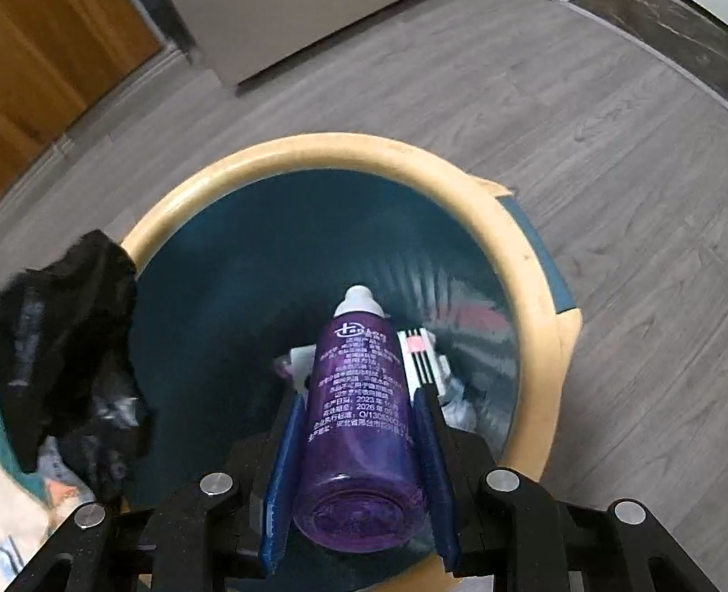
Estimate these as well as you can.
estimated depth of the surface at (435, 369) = 372 mm.
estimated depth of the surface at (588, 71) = 556 mm.
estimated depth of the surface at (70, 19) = 554 mm.
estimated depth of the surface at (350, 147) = 227 mm.
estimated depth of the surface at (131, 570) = 62 mm.
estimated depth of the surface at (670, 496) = 318 mm.
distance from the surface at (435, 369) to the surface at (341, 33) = 678 mm.
